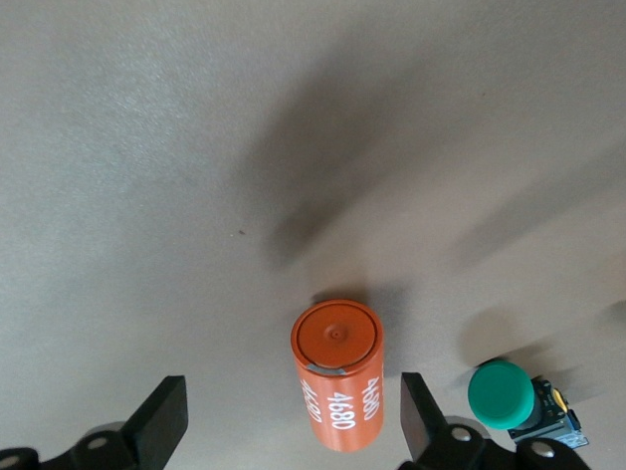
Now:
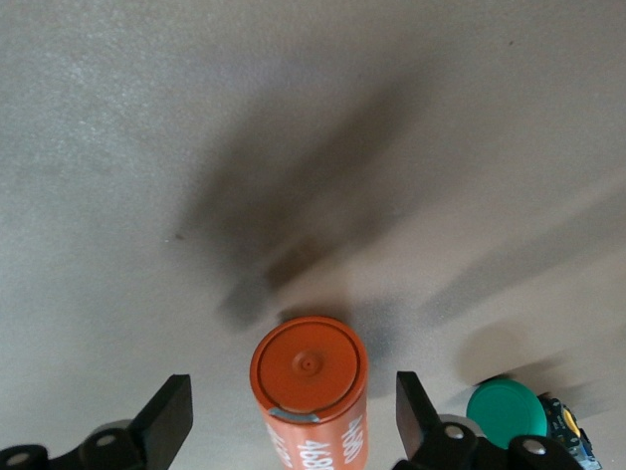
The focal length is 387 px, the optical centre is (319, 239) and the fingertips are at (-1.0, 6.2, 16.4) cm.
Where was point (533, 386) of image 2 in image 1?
[528, 370]
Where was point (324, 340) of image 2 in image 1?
[349, 317]
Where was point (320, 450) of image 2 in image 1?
[345, 403]
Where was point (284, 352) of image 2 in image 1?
[317, 325]
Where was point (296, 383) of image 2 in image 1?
[327, 347]
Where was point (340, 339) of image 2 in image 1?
[362, 316]
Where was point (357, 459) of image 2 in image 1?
[374, 419]
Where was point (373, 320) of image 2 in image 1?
[388, 303]
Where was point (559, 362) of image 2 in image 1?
[548, 347]
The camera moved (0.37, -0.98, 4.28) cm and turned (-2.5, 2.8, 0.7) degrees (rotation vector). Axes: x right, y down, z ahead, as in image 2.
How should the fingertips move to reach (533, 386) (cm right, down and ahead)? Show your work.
Same point in image 1: (528, 370)
Lens distortion: small
Corrected for the turn = (528, 370) rotated by (2.5, -2.8, -0.7) degrees = (503, 346)
Shift in y = 346 - 386 = -40 px
Pixels from centre = 346 - 239 = 107 px
Depth = (focal length * move down - pixels from centre * move ahead) / shift = (387 * (-0.98) - 107 * 4.28) / (-40) = (-379.26 - 457.96) / (-40) = -837.22 / (-40) = 20.9 cm
Right of the camera ~ 11.7 cm
Down from the camera ~ 8.1 cm
From the fingertips = (right, down, depth) - fingertips = (11.7, 8.1, 20.9) - (-1.0, 6.2, 16.4) = (12.7, 1.9, 4.5) cm
Would closing now pinch that exact spot? no
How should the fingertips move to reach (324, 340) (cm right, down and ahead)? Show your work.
Same point in image 1: (349, 317)
Lens distortion: small
Corrected for the turn = (349, 317) rotated by (2.5, -2.8, -0.7) degrees = (331, 299)
Shift in y = 299 - 340 = -41 px
Pixels from centre = 299 - 239 = 60 px
Depth = (focal length * move down - pixels from centre * move ahead) / shift = (387 * (-0.98) - 60 * 4.28) / (-41) = (-379.26 - 256.8) / (-41) = -636.06 / (-41) = 15.5 cm
Right of the camera = (x - centre x) * depth / focal length = (324 - 319) * 15.5 / 387 = 0.2 cm
Down from the camera = (y - centre y) * depth / focal length = (340 - 239) * 15.5 / 387 = 4.0 cm
From the fingertips = (right, down, depth) - fingertips = (0.2, 4.0, 15.5) - (-1.0, 6.2, 16.4) = (1.2, -2.2, -0.9) cm
Would closing now pinch that exact spot? no
